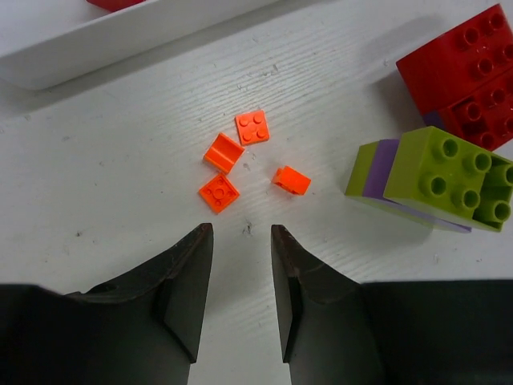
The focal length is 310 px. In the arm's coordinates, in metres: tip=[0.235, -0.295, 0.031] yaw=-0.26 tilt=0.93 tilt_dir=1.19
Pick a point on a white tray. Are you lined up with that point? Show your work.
White tray: at (54, 40)
Going straight down, the gripper lands at: (240, 227)
Error right in the image ≈ -0.077 m
Error up in the image ≈ 0.077 m
Image right, in the arm's axes = (cos(yaw), sin(yaw)) = (cos(-0.26), sin(-0.26)) = (0.966, -0.257)
Image up, in the arm's axes = (-sin(yaw), cos(yaw)) = (0.257, 0.966)
Move = error right × image right + error up × image up = -0.077 × (0.966, -0.257) + 0.077 × (0.257, 0.966) = (-0.055, 0.094) m
Goal = tip + move = (0.235, -0.295) + (-0.055, 0.094) = (0.180, -0.201) m
Length of the move = √((-0.055)² + 0.094²) = 0.109 m
Lined up (within 0.02 m)? 0.109 ≥ 0.02, so no
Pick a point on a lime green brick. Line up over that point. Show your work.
Lime green brick: at (447, 178)
Going straight down, the gripper lands at: (240, 227)
Error right in the image ≈ 0.080 m
Error up in the image ≈ 0.023 m
Image right, in the arm's axes = (cos(yaw), sin(yaw)) = (cos(-0.26), sin(-0.26)) = (0.966, -0.257)
Image up, in the arm's axes = (-sin(yaw), cos(yaw)) = (0.257, 0.966)
Move = error right × image right + error up × image up = 0.080 × (0.966, -0.257) + 0.023 × (0.257, 0.966) = (0.083, 0.002) m
Goal = tip + move = (0.235, -0.295) + (0.083, 0.002) = (0.318, -0.293) m
Length of the move = √(0.083² + 0.002²) = 0.083 m
Lined up before moving (within 0.02 m)? 0.083 ≥ 0.02, so no
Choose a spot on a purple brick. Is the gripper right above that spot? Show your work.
Purple brick: at (387, 147)
Going straight down, the gripper lands at: (240, 227)
Error right in the image ≈ 0.070 m
Error up in the image ≈ 0.040 m
Image right, in the arm's axes = (cos(yaw), sin(yaw)) = (cos(-0.26), sin(-0.26)) = (0.966, -0.257)
Image up, in the arm's axes = (-sin(yaw), cos(yaw)) = (0.257, 0.966)
Move = error right × image right + error up × image up = 0.070 × (0.966, -0.257) + 0.040 × (0.257, 0.966) = (0.078, 0.021) m
Goal = tip + move = (0.235, -0.295) + (0.078, 0.021) = (0.313, -0.274) m
Length of the move = √(0.078² + 0.021²) = 0.081 m
Lined up (within 0.02 m)? 0.081 ≥ 0.02, so no
